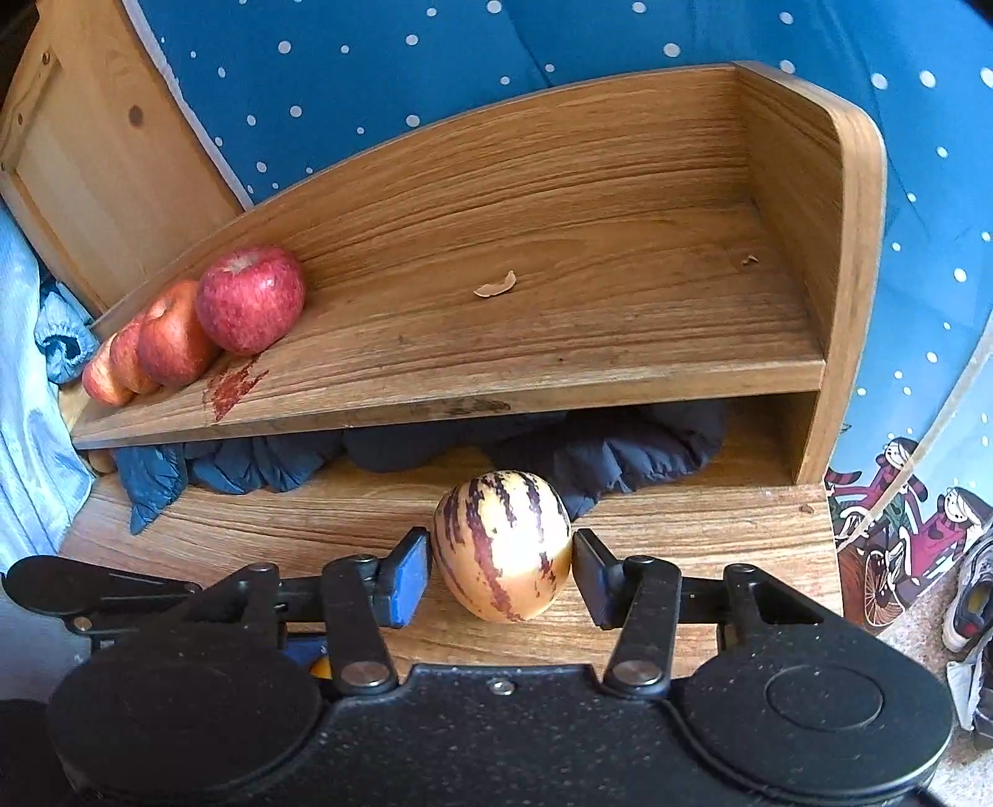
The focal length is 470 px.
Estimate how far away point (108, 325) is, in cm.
34.7
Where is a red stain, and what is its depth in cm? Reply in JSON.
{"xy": [233, 385], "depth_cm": 24.0}
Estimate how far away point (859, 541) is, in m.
0.359
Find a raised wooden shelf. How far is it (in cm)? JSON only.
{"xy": [559, 323], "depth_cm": 16.6}
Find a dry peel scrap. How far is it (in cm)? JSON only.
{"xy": [495, 286], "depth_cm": 19.4}
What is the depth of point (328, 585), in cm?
8.2
